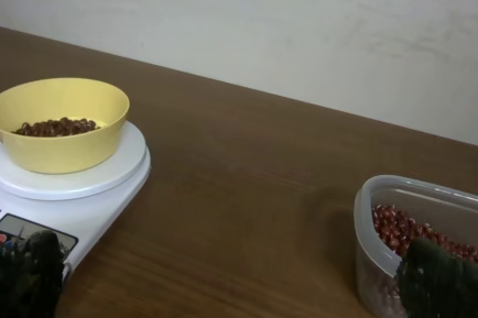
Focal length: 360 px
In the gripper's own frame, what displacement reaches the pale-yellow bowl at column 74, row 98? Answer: Left 0.173 m; down 0.063 m; forward 0.280 m
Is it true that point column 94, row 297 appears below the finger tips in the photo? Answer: Yes
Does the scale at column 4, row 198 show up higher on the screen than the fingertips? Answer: Yes
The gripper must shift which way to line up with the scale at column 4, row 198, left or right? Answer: left
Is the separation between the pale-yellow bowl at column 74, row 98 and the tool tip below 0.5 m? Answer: Yes
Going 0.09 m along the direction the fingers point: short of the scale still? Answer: Yes
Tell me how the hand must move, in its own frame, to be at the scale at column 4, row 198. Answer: Left 0.195 m; down 0.112 m; forward 0.171 m
